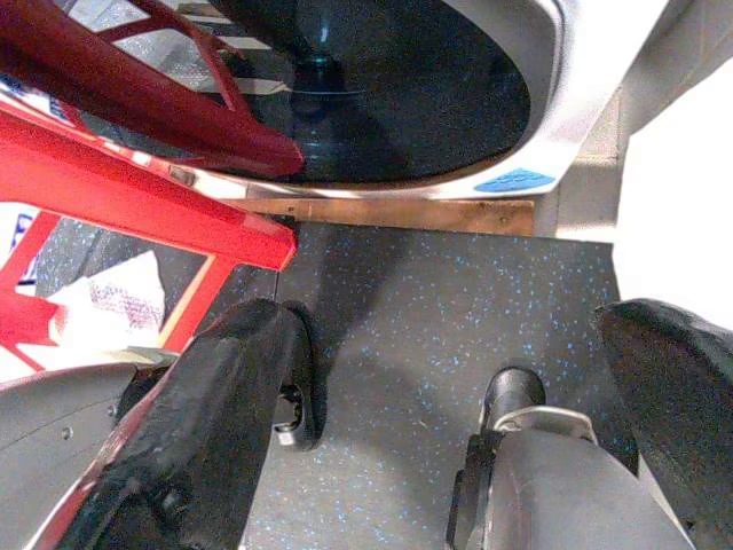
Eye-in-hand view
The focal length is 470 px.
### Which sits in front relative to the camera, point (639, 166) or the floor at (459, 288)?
Point (639, 166)

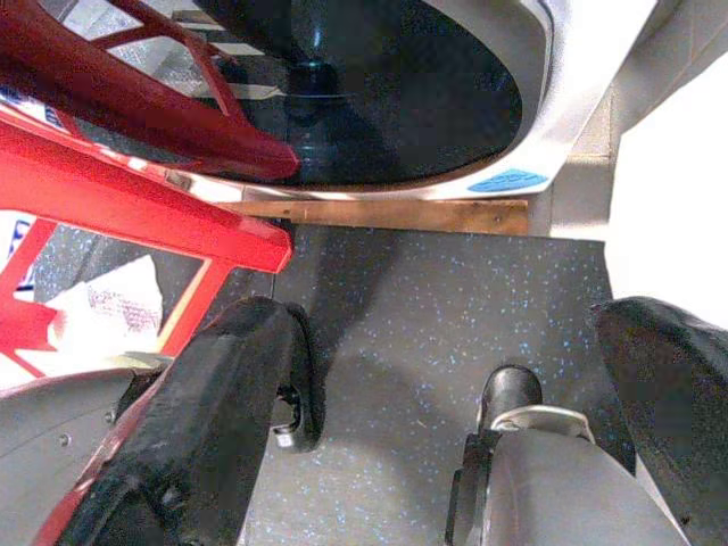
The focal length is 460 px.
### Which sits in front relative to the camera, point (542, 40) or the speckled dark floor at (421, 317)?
Point (542, 40)

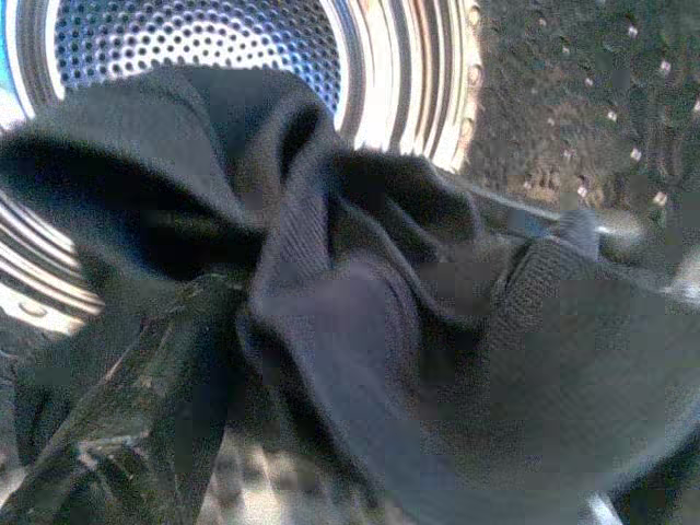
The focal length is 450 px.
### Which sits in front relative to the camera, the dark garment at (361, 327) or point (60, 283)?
The dark garment at (361, 327)

